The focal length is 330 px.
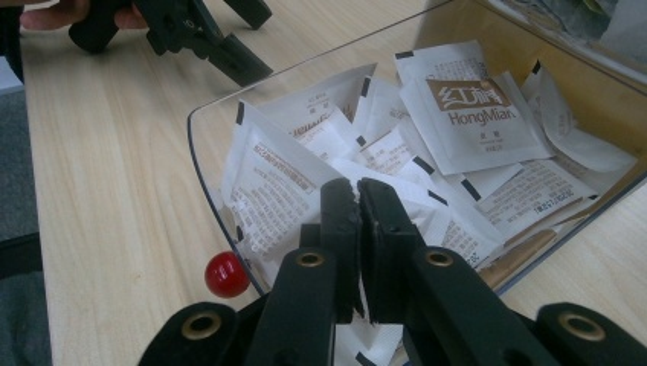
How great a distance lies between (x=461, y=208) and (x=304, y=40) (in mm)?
231

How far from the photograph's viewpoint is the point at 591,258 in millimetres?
185

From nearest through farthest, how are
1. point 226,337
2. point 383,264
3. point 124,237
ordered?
point 226,337, point 383,264, point 124,237

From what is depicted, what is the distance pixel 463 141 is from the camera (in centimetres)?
14.2

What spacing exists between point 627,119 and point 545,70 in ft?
0.13

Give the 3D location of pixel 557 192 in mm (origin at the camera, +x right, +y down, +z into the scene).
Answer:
(99, 4, 138)

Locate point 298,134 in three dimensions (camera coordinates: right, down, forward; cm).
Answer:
(-1.2, -2.4, 16.3)

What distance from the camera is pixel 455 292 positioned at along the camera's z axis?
2.32 inches

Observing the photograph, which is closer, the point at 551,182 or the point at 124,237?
the point at 551,182

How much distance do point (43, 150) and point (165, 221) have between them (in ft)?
0.30

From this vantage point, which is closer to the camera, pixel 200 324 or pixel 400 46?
pixel 200 324

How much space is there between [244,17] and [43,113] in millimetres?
173

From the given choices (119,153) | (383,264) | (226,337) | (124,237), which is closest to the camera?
(226,337)

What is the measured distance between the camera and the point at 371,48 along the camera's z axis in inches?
6.52

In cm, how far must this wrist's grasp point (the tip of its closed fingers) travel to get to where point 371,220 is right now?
3.0

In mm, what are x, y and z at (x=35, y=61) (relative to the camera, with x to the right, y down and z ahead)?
(-204, -87, 235)

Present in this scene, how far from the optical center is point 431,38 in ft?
0.59

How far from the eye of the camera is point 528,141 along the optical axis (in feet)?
0.50

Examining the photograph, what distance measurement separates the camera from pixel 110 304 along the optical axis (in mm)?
142

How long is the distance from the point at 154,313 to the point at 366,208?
0.11m

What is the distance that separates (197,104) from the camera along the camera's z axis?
0.740 feet

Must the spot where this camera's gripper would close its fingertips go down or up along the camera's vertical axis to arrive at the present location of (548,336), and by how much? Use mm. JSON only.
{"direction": "down", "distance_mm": 17}

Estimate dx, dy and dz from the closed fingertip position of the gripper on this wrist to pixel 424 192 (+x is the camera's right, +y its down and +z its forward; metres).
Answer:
(0.032, -0.005, 0.019)

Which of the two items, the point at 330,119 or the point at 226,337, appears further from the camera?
the point at 330,119

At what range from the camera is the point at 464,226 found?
127mm

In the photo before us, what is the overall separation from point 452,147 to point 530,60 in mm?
65

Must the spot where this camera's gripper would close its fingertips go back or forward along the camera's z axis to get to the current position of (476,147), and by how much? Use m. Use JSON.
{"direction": "forward", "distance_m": 0.031}
